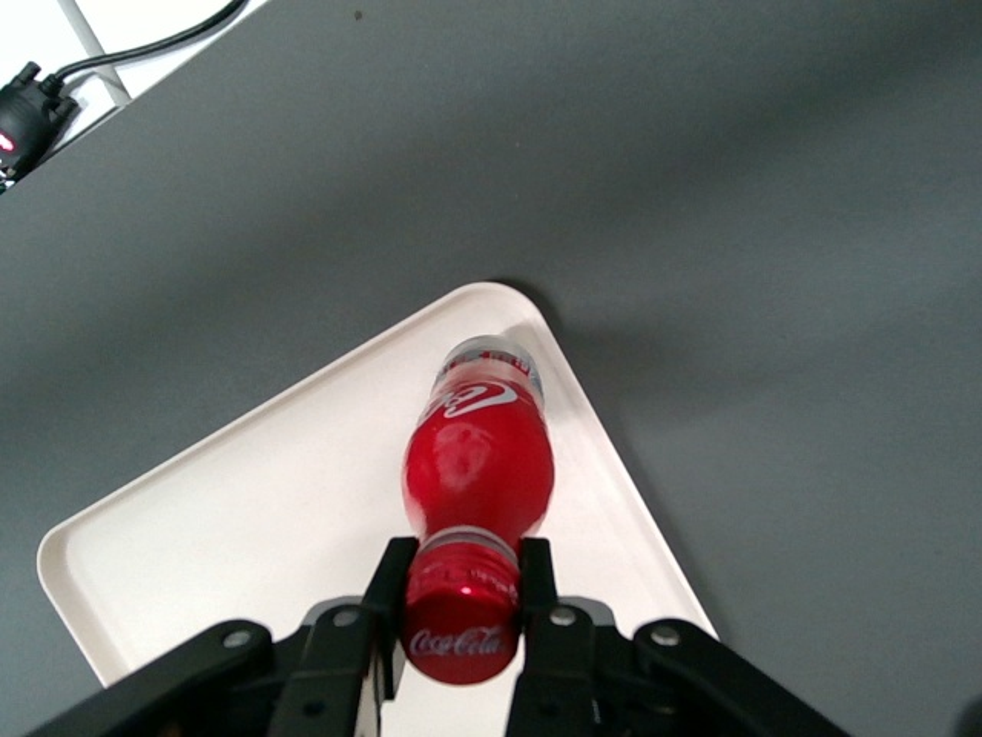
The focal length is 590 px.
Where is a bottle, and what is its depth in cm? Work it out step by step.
Location: (479, 453)
Opposite edges: (407, 510), (545, 510)
Size in pixels = 545 − 407 = 138 px
Physical size ≈ 4.1 cm
Distance from the camera = focal length × physical size / size in pixels = 590 × 4.1 / 138 = 17.5 cm
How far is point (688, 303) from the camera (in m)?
0.30
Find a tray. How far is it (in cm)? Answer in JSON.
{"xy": [264, 522], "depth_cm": 35.5}
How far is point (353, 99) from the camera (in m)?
0.31
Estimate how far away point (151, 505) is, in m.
0.36
